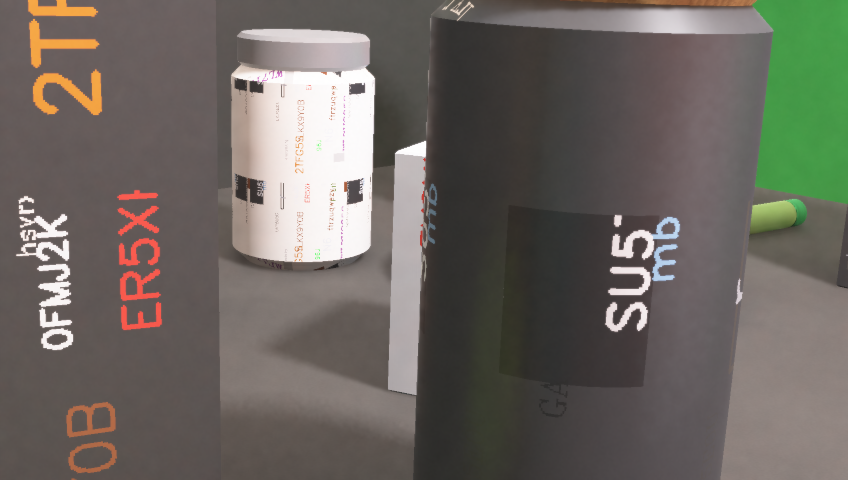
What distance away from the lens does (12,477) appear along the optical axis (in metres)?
0.228

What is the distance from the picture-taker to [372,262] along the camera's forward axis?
52.0 cm

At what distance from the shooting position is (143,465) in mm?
240

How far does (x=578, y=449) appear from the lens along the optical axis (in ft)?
0.713

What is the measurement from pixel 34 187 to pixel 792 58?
781 millimetres

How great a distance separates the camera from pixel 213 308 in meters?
0.238

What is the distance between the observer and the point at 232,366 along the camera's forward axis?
0.381 meters

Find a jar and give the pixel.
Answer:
(302,148)

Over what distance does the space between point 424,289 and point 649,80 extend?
71 millimetres

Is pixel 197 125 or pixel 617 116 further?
pixel 197 125

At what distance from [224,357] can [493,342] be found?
0.633 feet

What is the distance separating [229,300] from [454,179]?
253mm

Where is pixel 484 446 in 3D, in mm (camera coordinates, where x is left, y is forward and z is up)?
(-13, 225, -44)

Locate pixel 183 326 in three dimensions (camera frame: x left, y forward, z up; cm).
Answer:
(5.3, 23.6, -1.9)

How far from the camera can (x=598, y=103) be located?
0.200 m

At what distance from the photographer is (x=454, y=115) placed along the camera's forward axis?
21.8 cm

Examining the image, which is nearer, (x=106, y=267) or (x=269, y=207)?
(x=106, y=267)

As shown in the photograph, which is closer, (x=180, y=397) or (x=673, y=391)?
(x=673, y=391)
